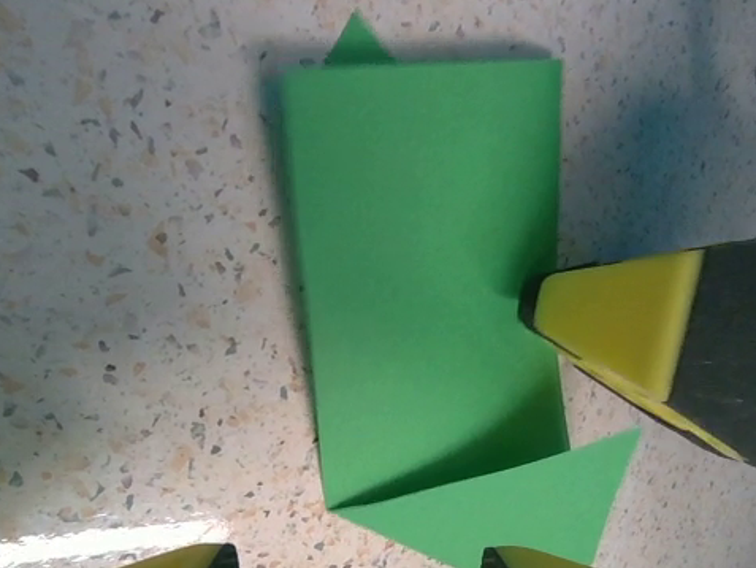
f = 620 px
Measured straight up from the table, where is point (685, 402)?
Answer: 5.5 centimetres
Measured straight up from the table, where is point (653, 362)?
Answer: 4.9 centimetres
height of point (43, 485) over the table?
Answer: 0.0 centimetres
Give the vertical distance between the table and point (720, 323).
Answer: 5.8 centimetres
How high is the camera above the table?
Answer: 10.9 centimetres
